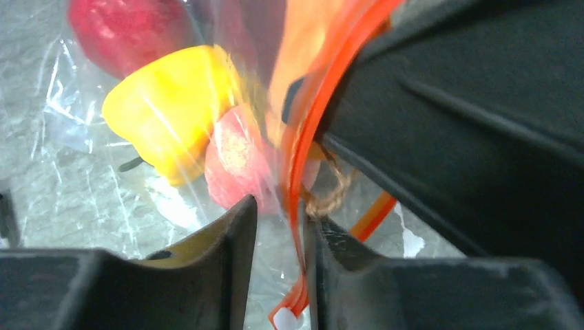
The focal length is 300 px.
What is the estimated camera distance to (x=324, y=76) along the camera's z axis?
0.078 m

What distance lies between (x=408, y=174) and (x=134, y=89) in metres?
0.149

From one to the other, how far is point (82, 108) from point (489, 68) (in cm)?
28.8

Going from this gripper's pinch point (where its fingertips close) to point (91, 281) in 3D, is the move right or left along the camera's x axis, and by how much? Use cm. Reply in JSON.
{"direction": "left", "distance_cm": 1.6}

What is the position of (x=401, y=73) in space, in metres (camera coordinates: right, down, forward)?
(0.024, -0.020, 0.063)

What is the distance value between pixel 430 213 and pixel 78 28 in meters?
0.211

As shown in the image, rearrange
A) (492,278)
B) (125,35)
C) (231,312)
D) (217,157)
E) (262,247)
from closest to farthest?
(492,278), (231,312), (217,157), (125,35), (262,247)

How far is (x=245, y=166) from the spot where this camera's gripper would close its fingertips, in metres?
0.025

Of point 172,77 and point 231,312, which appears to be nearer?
point 231,312

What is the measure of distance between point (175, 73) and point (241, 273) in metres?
0.116

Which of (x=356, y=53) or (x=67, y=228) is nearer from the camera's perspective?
(x=356, y=53)

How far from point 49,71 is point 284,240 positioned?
0.803 ft

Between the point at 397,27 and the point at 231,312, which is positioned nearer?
the point at 397,27

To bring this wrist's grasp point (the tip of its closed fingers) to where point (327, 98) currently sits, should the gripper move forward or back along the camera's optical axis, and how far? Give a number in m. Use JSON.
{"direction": "back", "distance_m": 0.069}

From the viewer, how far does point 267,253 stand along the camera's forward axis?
229mm

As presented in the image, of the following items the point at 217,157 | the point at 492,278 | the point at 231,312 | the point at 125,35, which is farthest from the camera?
the point at 125,35

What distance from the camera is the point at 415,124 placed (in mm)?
62

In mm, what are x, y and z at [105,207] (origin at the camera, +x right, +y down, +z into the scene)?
(-152, 34, 241)

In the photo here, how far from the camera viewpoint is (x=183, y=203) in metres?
0.236

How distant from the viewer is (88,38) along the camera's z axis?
0.571 feet

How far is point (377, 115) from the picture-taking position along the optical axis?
7.0cm

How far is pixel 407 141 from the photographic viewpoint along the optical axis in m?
0.064

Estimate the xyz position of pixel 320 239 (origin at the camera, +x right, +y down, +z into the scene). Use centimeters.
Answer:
(0.9, 2.2, 9.1)

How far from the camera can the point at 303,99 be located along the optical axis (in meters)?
0.085

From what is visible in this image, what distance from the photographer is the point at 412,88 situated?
62mm

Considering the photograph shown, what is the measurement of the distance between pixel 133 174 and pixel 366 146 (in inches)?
8.75

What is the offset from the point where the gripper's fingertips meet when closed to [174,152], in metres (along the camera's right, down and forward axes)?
(-0.056, -0.025, 0.009)
